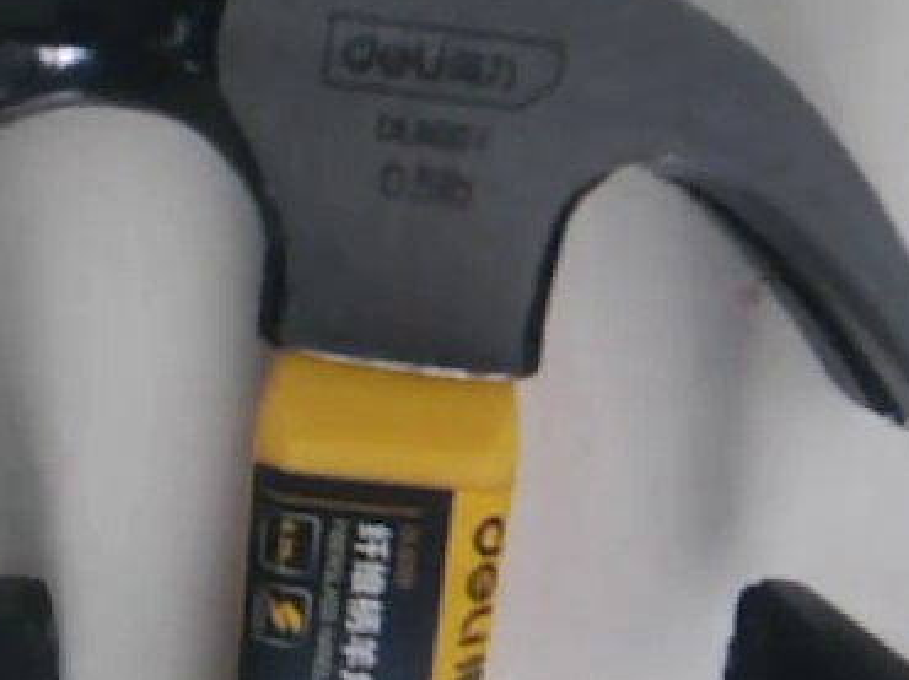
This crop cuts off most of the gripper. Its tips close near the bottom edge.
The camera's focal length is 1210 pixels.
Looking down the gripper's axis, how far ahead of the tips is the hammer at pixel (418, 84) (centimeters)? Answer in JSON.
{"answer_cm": 0.6}
